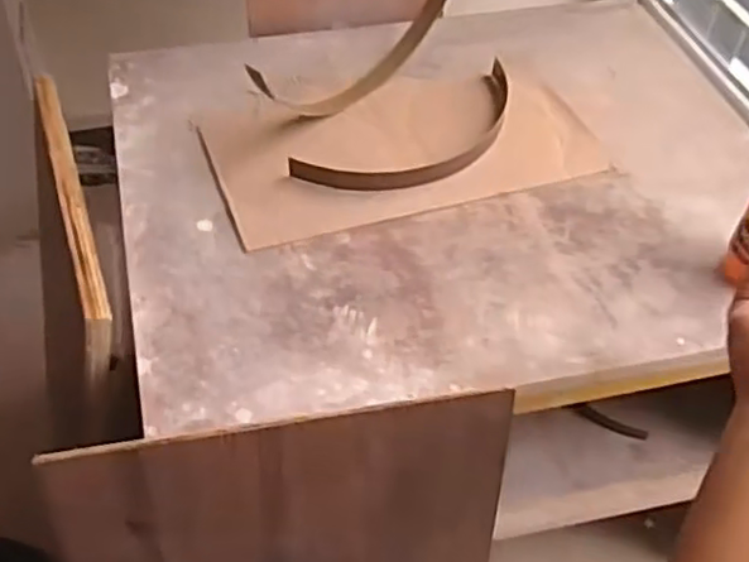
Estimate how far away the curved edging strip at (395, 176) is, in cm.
77.2
